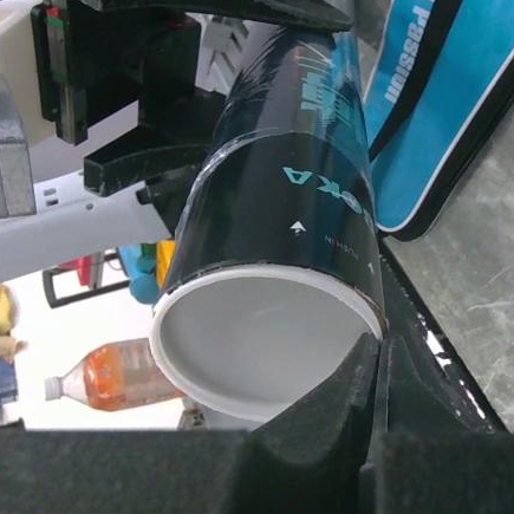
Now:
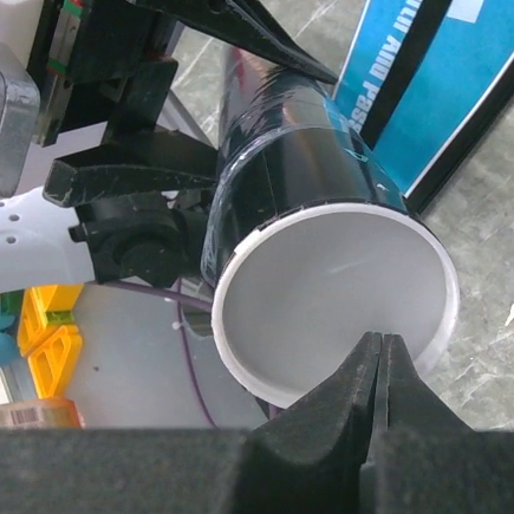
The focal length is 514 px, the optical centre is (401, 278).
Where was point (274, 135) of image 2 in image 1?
moved
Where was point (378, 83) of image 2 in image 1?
[428, 6]
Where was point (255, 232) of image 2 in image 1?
moved
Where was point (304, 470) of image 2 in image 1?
on the gripper
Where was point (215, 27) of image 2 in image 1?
moved
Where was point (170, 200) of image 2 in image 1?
hidden
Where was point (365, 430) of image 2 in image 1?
on the gripper
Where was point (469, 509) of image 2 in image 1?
on the gripper
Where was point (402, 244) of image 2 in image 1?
moved
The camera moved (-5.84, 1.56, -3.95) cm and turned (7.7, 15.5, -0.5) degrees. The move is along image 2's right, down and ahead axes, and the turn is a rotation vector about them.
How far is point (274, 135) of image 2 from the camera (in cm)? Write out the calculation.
In image 1: it moved, so can't triangulate
Depth ≈ 16.9 cm
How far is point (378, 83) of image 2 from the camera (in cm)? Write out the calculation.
In image 1: (428, 6)
Lens distortion: small
Without the rotation = (428, 6) rotated by (-7.7, -15.5, 0.5) degrees = (292, 84)
Shift in x = 292 − 378 = -86 px
Pixels from centre = 292 − 401 = -109 px
Depth = (focal length × move right − pixels from centre × move ahead) / shift = (514 × (-5.84) − (-109) × (-3.95)) / (-86) = (-3001.76 − 430.55) / (-86) = -3432.31 / (-86) = 39.9 cm
